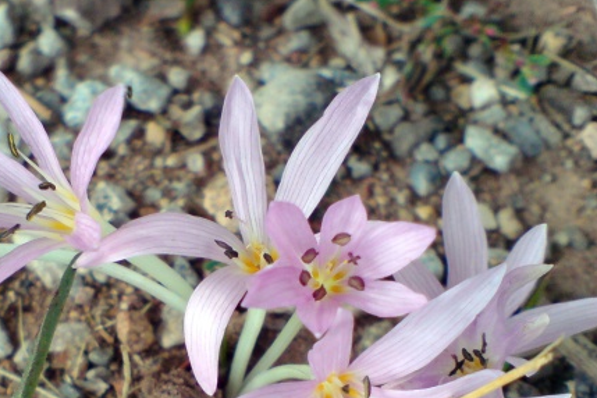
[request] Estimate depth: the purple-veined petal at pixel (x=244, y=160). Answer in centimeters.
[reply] 15.6cm.
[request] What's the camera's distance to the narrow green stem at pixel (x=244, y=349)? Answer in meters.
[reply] 0.173m.
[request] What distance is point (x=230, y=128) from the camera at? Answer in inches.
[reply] 6.1in.
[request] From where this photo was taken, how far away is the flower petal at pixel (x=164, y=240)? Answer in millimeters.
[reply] 147mm.
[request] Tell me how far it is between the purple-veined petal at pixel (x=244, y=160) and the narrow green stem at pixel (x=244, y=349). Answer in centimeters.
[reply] 3.1cm.
